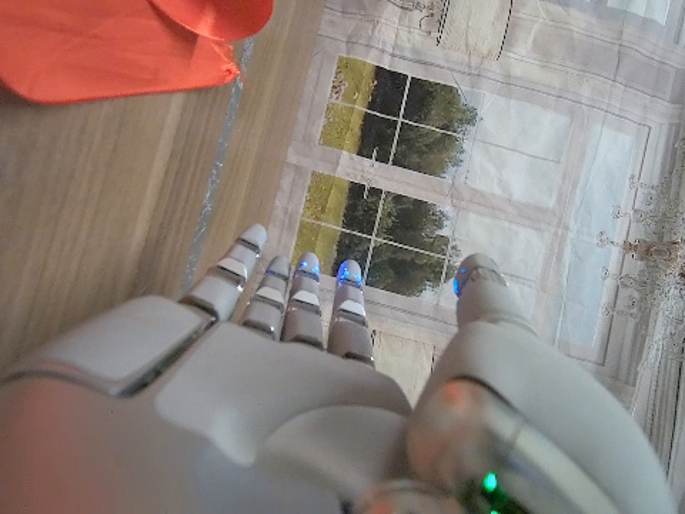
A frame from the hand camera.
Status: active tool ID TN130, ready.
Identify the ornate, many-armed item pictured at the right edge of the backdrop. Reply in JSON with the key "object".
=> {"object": "chandelier"}
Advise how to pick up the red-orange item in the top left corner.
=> Pinch a fold gently.
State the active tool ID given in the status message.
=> TN130
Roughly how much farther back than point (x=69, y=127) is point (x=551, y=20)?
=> 447 mm
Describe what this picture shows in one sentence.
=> A pale robotic hand with blue-lit fingertips reaches toward a printed backdrop of a room with windows, beside a wood-look surface with a red-orange fabric item on it.
